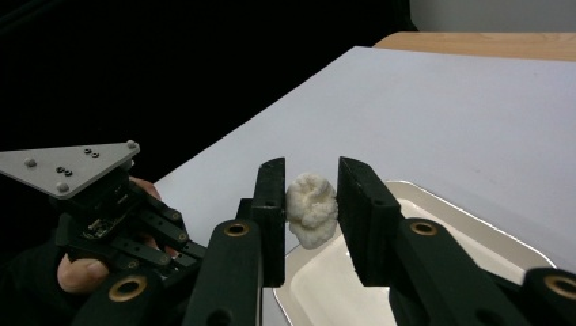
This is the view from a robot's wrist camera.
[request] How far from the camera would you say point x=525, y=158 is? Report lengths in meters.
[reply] 0.248 meters.
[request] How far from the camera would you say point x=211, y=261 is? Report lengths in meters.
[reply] 0.059 meters.
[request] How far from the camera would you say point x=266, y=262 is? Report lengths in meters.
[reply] 0.079 meters.
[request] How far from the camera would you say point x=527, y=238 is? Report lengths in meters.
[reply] 0.202 meters.
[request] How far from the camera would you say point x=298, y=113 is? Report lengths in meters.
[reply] 0.492 meters.
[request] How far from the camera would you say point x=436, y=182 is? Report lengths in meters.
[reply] 0.269 meters.
